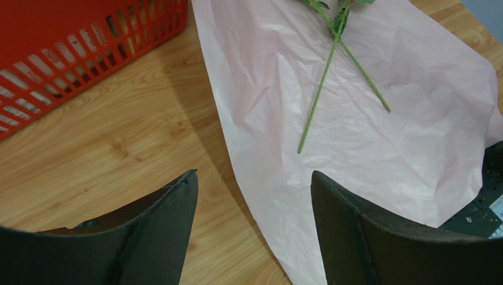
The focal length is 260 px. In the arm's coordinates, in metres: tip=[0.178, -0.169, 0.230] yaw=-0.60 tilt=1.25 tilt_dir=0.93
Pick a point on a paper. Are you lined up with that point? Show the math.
Paper: pixel (402, 155)
Going straight down, the gripper lands at: (233, 213)
Gap right in the picture ≈ 0.276 m
Gap up in the picture ≈ 0.097 m
Picture right, in the arm's axes = (cos(yaw), sin(yaw)) = (cos(-0.60), sin(-0.60)) = (0.825, -0.565)
Picture up, in the arm's axes = (-sin(yaw), cos(yaw)) = (0.565, 0.825)
Move = gap right · picture right + gap up · picture up = 0.276 · (0.825, -0.565) + 0.097 · (0.565, 0.825) = (0.283, -0.076) m
Goal = tip + move = (0.178, -0.169) + (0.283, -0.076) = (0.461, -0.245) m
Length of the move = √(0.283² + (-0.076)²) = 0.293 m
Lined up (within 0.02 m)? 0.293 ≥ 0.02, so no
